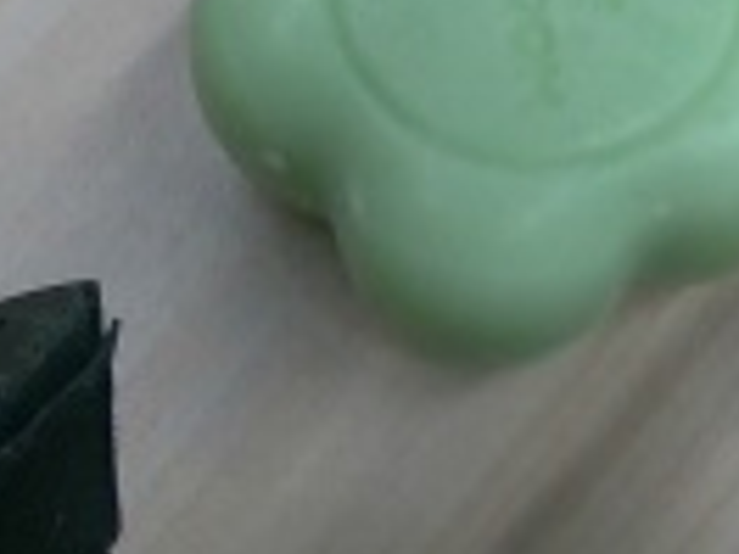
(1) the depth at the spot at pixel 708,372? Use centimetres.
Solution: 13.8 cm.
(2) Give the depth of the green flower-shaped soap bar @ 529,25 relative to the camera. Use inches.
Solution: 4.3 in.
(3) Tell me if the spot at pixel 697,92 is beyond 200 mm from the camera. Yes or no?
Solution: No.
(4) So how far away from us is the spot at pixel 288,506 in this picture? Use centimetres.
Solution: 13.7 cm.
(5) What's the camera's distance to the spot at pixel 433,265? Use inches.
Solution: 4.2 in.
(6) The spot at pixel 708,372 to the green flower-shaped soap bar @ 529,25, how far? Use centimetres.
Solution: 5.1 cm.
